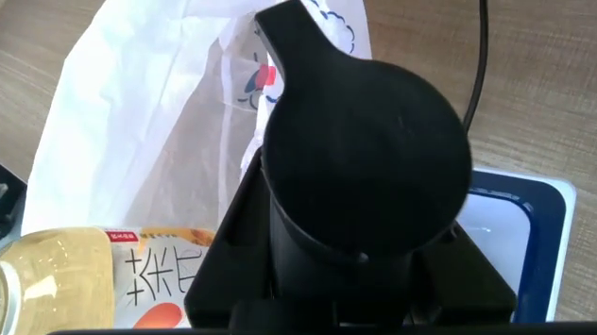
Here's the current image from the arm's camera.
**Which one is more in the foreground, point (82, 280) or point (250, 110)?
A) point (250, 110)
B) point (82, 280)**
B

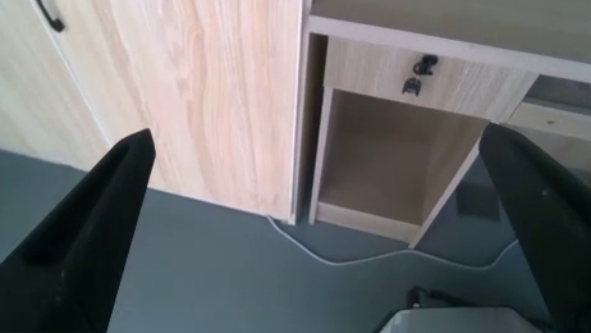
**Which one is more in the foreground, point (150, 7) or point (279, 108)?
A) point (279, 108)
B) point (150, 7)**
B

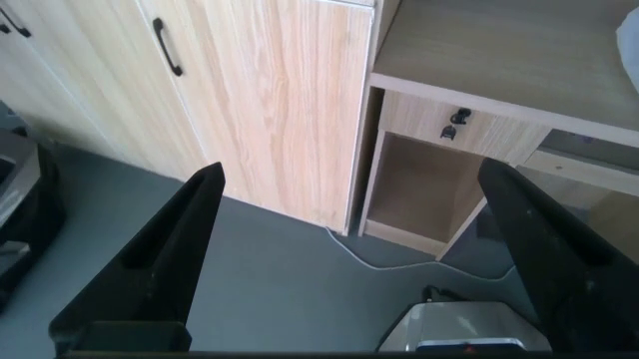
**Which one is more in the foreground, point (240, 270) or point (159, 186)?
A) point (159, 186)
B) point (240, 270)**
B

